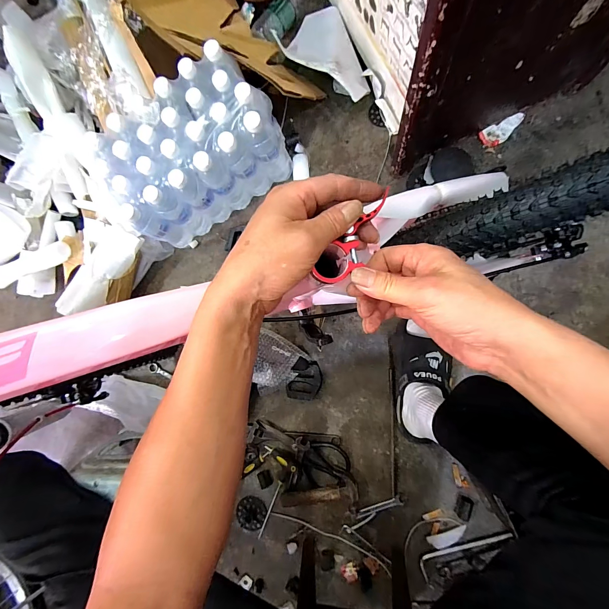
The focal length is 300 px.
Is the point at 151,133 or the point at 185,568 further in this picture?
the point at 151,133

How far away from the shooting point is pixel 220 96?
61.3cm

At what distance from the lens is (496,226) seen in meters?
0.293

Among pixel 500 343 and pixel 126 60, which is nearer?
pixel 500 343

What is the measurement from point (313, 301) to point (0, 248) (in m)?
0.908

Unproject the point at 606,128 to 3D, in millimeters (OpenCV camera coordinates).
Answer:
(664, -388, 665)

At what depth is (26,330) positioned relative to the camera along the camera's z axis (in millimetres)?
232

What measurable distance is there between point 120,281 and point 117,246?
0.275 feet

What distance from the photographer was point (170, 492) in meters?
0.221

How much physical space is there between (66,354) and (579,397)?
369mm

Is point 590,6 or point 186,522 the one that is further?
point 590,6

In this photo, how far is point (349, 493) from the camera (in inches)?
25.99

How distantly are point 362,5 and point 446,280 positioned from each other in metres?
0.744

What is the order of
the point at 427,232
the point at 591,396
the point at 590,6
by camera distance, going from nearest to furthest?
1. the point at 591,396
2. the point at 427,232
3. the point at 590,6

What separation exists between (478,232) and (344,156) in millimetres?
560

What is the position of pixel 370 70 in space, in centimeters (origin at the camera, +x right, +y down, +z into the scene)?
(16.0, -56.5, 72.8)

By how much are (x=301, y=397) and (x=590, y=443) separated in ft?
1.830

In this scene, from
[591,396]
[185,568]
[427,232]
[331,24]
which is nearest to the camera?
[591,396]

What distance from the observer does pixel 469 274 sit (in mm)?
225

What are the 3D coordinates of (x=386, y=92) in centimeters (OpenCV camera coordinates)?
(19.1, -49.6, 70.7)

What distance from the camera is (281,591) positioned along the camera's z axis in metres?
0.693

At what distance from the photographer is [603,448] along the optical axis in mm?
192

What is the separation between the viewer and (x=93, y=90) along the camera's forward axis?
0.719m
